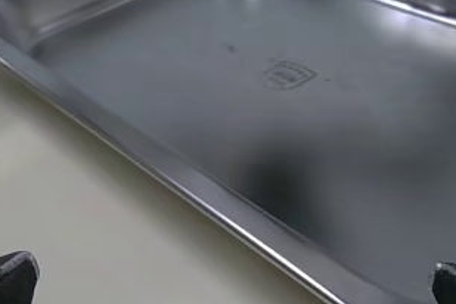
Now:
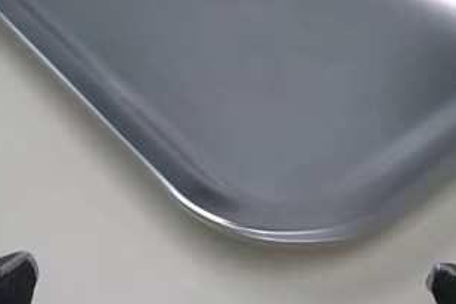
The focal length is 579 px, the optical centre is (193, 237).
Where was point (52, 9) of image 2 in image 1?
[109, 107]
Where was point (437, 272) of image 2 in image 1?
on the gripper
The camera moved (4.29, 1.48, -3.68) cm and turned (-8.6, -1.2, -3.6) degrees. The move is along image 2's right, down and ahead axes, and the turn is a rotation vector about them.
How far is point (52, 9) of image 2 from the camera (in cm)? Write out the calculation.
Same point in image 1: (109, 107)
Lens distortion: small
With the camera's turn undone = (109, 107) rotated by (8.6, 1.2, 3.6) degrees = (129, 7)
Parallax in x = 129 - 52 = 77 px
Pixels from centre = 129 - 193 = -64 px
Depth = (focal length · move right - pixels from centre · move ahead) / parallax = (579 · 4.29 - (-64) · (-3.68)) / 77 = (2483.91 - 235.52) / 77 = 2248.39 / 77 = 29.2 cm
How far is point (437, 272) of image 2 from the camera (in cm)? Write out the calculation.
Same point in image 1: it moves with the camera, so can't triangulate
Estimated depth ≈ 9.9 cm
